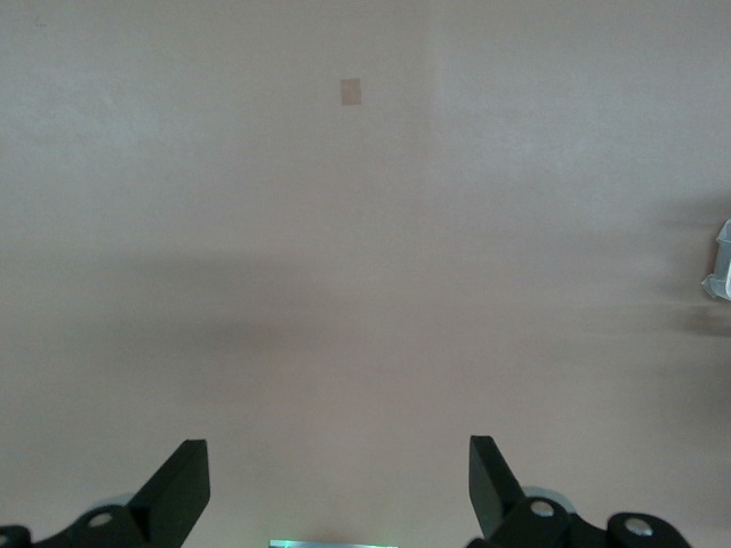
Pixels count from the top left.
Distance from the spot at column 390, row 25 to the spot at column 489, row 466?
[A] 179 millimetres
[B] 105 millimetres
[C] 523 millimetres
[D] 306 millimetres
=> C
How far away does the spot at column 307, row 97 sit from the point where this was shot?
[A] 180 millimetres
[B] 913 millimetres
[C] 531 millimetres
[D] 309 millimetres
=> C
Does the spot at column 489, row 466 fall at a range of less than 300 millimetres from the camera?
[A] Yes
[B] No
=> A
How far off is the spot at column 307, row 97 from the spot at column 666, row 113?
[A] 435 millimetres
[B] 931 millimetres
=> A
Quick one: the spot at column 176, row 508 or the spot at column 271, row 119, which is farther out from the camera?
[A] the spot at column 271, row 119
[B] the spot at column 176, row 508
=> A
